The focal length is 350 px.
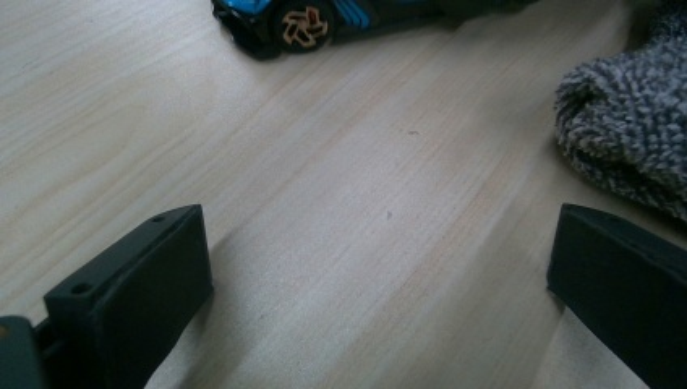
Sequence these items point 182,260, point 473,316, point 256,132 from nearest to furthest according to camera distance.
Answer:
point 182,260
point 473,316
point 256,132

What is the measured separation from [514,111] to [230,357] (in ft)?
0.39

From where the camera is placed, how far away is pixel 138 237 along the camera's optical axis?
0.222 ft

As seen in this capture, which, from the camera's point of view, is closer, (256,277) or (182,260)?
(182,260)

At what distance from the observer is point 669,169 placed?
0.257 ft

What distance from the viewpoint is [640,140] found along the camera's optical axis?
79mm

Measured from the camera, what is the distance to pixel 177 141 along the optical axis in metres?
0.12

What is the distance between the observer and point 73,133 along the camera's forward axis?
0.394 ft

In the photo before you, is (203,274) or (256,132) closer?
(203,274)

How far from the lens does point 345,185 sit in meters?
0.11

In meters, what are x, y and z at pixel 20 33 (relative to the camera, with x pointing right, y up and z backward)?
(-0.130, 0.065, -0.141)

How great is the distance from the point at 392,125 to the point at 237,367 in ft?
0.29

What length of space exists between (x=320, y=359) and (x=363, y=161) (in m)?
0.06

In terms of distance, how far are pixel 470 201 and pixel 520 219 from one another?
0.02 m

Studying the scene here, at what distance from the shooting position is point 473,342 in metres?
0.09

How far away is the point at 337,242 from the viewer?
0.10m

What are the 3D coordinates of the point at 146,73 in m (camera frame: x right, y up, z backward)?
(-0.075, 0.046, -0.132)
